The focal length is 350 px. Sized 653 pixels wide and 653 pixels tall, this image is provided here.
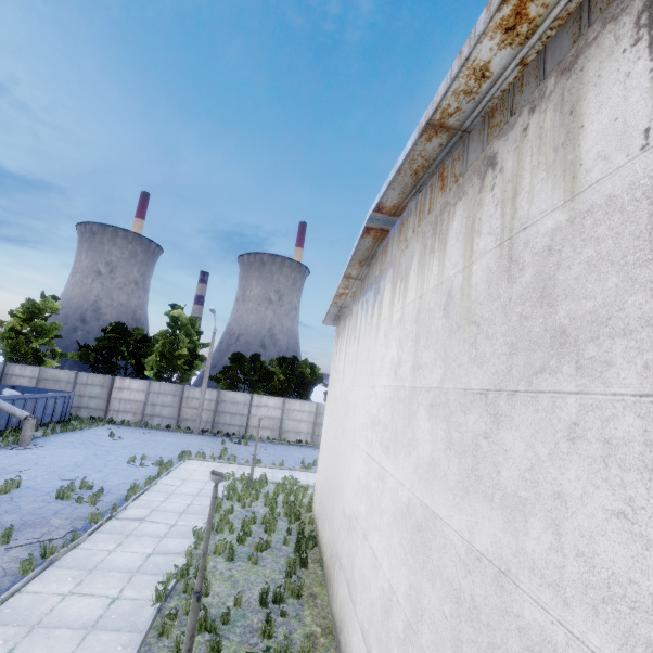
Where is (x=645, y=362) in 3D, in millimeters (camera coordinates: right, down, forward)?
(1658, 190, 1774)

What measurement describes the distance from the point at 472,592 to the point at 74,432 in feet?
91.5

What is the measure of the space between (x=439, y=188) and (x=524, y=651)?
5.15 metres

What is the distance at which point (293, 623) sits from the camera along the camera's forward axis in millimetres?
7465

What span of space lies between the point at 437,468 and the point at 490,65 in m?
4.16

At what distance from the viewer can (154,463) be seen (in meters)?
17.9

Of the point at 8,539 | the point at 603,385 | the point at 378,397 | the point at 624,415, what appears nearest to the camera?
the point at 624,415

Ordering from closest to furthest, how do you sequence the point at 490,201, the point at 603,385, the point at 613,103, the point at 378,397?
the point at 603,385 < the point at 613,103 < the point at 490,201 < the point at 378,397

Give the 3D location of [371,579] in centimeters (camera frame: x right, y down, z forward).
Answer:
(73, 408, 548)

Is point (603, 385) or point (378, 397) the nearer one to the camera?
point (603, 385)

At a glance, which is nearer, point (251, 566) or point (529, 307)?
point (529, 307)

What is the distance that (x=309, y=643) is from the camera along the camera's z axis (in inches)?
272

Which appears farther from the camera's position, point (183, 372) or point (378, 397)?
point (183, 372)

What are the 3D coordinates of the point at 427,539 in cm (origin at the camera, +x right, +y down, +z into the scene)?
(114, 239, 381)

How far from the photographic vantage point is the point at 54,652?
5994mm

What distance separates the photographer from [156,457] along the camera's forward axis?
63.6ft

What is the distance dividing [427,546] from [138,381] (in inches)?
1229

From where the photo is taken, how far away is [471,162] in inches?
167

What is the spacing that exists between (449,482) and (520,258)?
90.6 inches

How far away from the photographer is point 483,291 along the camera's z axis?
11.4ft

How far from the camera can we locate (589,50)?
255 cm

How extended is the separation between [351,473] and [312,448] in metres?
22.1

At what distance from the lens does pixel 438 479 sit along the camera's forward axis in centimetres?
378
